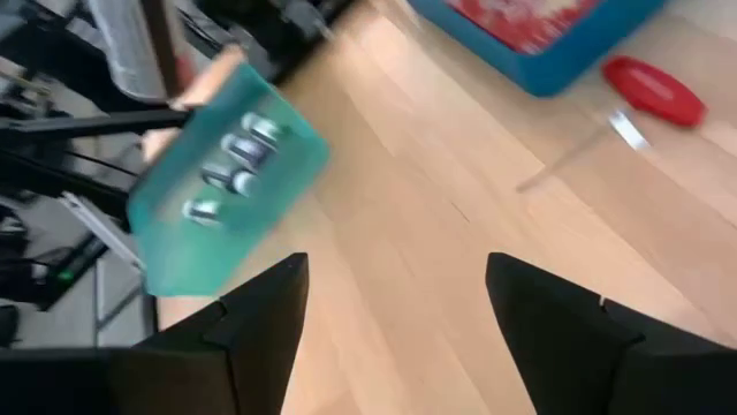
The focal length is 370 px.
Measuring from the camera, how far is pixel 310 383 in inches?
13.16

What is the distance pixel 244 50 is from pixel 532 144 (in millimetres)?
456

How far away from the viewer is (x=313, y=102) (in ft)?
1.574

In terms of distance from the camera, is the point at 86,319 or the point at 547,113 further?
the point at 86,319

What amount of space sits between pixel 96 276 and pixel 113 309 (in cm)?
42.5

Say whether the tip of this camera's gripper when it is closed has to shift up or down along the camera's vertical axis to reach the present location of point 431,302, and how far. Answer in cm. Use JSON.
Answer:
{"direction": "down", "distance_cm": 6.0}

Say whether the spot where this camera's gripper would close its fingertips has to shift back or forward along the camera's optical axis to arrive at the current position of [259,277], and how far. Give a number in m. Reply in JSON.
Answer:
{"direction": "back", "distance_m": 0.023}

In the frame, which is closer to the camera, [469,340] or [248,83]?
[469,340]

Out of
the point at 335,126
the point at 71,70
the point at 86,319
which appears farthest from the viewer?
the point at 86,319

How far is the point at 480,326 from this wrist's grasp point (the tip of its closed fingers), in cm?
19.5

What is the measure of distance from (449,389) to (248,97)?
43.3cm

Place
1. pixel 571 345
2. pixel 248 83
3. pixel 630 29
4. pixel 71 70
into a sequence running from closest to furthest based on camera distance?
pixel 571 345
pixel 630 29
pixel 248 83
pixel 71 70

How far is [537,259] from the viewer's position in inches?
10.67

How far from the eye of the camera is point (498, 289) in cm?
9.9

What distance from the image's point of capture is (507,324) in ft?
0.308

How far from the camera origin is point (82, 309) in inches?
91.62

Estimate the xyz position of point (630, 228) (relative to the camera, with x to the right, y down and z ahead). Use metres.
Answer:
(0.175, 0.016, 0.247)

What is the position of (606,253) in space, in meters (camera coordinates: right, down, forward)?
(0.161, 0.032, 0.250)

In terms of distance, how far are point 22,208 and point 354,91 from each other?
2.971 meters

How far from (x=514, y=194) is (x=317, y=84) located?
30.2cm

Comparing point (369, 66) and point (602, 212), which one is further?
point (369, 66)

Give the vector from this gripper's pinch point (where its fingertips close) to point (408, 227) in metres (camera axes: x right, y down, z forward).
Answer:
(0.027, 0.002, 0.230)

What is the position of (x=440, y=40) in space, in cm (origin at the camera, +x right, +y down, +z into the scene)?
(7.8, -17.5, 39.8)

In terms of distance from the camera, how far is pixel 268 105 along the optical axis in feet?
1.650

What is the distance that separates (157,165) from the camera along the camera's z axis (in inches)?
20.53

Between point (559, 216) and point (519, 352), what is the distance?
0.215 meters

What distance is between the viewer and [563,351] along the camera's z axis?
72 mm
